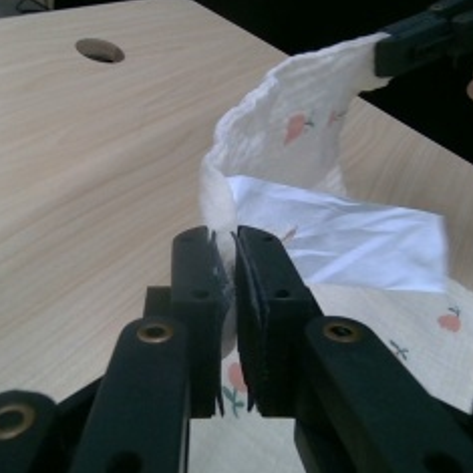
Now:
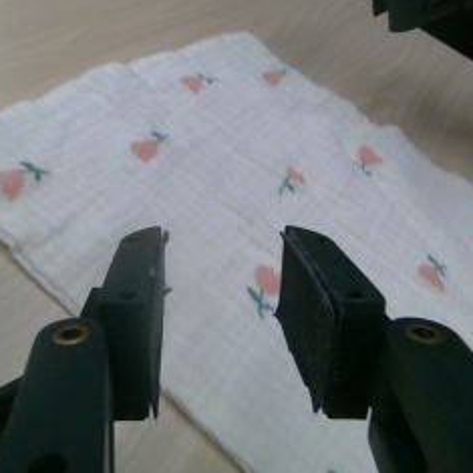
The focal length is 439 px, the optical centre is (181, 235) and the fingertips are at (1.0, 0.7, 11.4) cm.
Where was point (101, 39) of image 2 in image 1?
[88, 135]
